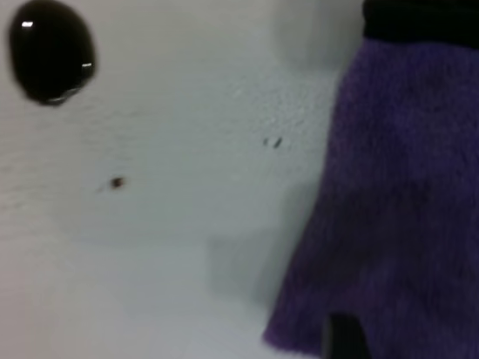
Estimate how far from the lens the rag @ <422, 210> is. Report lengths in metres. Estimated at 0.170 metres.
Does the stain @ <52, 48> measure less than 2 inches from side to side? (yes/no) Yes
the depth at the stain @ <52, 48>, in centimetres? Roughly 17.5 centimetres.
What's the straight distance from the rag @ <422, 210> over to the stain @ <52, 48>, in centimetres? roughly 13.1 centimetres
